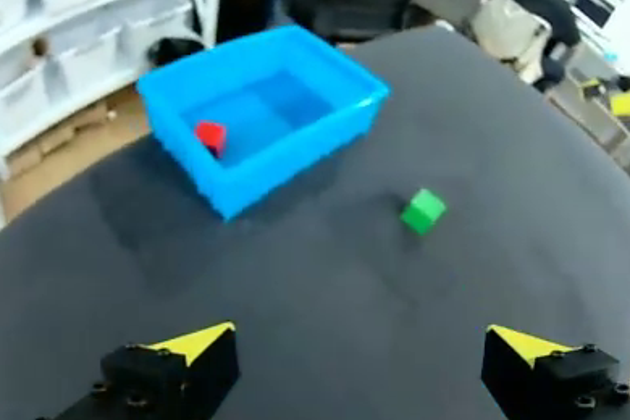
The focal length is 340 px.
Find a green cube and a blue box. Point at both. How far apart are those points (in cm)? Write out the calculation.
Green cube: pixel (427, 209), depth ≈ 34.4 cm
Blue box: pixel (289, 99), depth ≈ 41.8 cm
Difference in the image plane ≈ 21.2 cm
Depth difference = 41.8 - 34.4 = 7.4 cm
Distance = √(difference in the image plane² + depth difference²) = √(21.2² + 7.4²) = 22.5 cm
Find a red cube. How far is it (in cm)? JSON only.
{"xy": [210, 133], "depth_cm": 30.9}
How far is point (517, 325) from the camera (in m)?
0.328
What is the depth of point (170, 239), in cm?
26.9
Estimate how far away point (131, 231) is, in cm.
25.9
